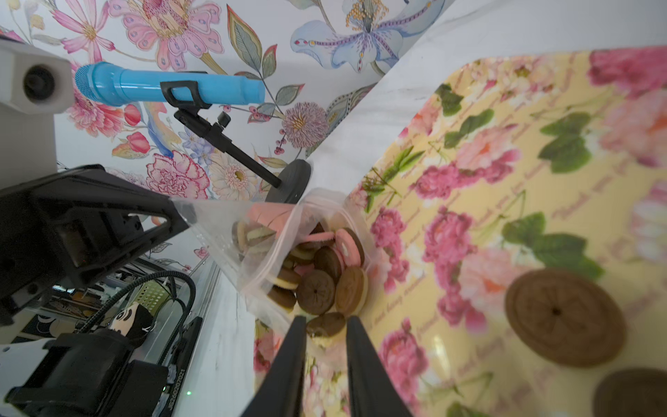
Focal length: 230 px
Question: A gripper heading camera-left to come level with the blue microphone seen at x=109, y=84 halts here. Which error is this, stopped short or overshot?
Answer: stopped short

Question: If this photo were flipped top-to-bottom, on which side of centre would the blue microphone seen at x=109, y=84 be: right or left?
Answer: left

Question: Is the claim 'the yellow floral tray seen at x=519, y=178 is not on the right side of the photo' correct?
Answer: no

